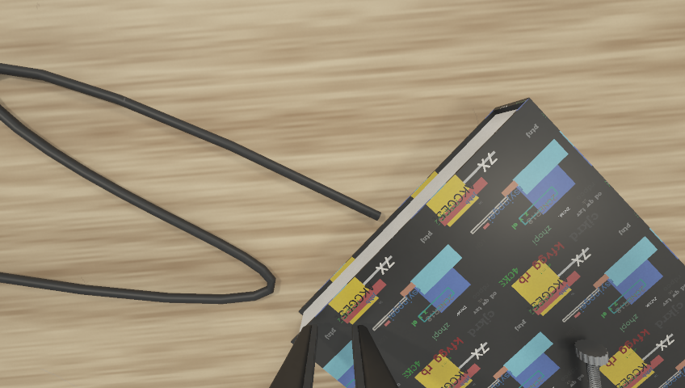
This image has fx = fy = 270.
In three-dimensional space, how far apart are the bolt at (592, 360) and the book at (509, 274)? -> ~43 mm
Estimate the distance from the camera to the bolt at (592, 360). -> ~102 mm
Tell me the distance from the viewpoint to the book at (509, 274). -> ~106 mm
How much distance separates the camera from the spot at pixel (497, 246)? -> ~104 mm
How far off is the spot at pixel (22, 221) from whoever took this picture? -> ~122 mm
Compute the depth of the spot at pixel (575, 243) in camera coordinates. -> ~105 mm
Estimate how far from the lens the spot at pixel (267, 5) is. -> ~111 mm
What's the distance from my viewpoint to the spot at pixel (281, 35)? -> ~113 mm
